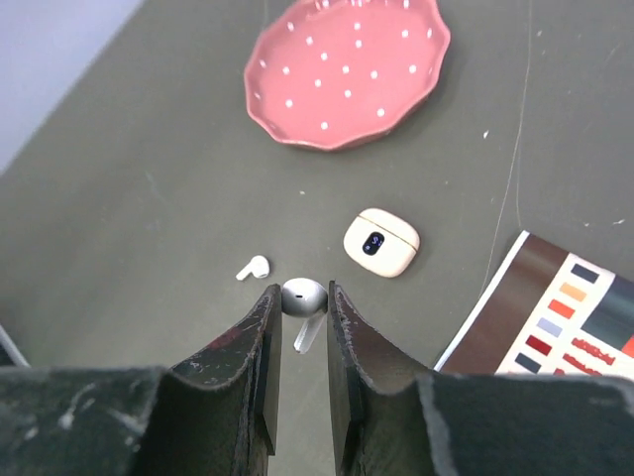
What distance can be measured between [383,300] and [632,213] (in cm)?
17.9

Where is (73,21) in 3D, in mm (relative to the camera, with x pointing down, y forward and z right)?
(-308, 537, -340)

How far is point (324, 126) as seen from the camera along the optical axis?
14.00 inches

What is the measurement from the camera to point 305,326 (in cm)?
15.0

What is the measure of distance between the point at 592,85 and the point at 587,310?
0.181 meters

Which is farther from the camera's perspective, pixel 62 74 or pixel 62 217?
pixel 62 74

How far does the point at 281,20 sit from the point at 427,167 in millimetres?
231

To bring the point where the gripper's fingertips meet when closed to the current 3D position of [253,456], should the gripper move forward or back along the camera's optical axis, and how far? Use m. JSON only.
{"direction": "back", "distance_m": 0.085}

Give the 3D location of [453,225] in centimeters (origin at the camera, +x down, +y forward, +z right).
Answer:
(-1.2, 29.7, 10.4)

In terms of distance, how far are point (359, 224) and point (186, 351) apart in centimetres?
18.3

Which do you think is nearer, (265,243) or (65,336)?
(265,243)

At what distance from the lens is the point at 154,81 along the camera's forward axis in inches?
18.69

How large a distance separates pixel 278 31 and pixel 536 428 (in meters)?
0.448

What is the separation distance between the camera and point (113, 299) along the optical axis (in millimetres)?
377

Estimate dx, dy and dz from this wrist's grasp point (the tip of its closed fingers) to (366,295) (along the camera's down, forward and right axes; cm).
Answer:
(2.1, 15.1, 4.2)

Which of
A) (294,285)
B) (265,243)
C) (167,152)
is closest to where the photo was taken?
(294,285)

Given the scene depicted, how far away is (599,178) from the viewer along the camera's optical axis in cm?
27.5

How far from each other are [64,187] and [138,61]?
187 mm

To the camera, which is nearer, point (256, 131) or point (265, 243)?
point (265, 243)

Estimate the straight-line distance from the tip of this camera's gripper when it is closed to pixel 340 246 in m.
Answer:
0.174

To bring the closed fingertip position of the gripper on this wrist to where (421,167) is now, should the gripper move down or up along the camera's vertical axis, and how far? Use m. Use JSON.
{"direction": "up", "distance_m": 0.082}

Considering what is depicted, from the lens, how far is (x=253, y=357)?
8.2 cm

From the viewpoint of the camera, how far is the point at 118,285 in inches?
15.03

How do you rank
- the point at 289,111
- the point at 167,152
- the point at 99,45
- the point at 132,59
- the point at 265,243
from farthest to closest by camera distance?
1. the point at 99,45
2. the point at 132,59
3. the point at 167,152
4. the point at 289,111
5. the point at 265,243

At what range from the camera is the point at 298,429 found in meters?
0.281

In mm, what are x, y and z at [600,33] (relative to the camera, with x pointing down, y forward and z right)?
(-169, 313, 232)

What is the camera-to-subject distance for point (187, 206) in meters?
0.388
